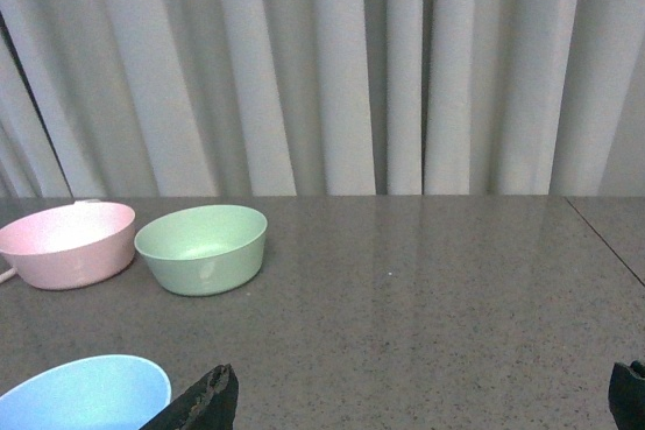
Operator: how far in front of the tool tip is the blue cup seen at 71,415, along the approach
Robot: 8.3 cm along the approach axis.
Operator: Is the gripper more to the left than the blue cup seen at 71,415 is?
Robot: no
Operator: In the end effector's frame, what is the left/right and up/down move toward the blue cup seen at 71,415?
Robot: It's 15.6 cm to the left and 10.5 cm down in the gripper's frame.
